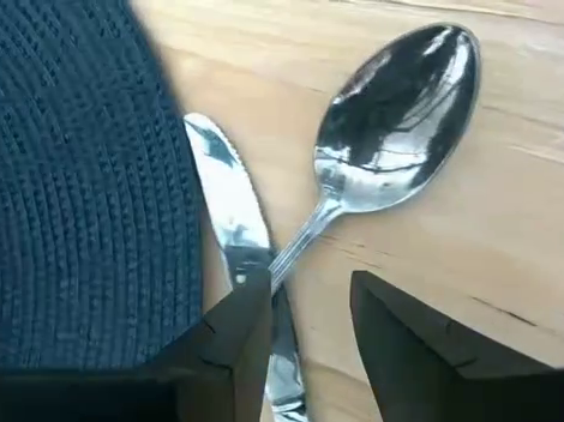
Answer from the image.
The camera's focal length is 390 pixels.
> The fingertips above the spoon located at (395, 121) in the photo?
nope
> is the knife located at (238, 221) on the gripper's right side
nope
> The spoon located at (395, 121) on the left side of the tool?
nope
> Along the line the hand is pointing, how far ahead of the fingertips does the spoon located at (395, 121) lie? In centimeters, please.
about 2.2 cm
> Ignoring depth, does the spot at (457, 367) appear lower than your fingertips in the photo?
yep
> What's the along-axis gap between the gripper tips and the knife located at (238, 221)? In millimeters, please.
about 34 mm
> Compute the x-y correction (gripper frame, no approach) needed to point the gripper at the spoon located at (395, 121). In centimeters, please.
2.6 cm right / 4.3 cm up
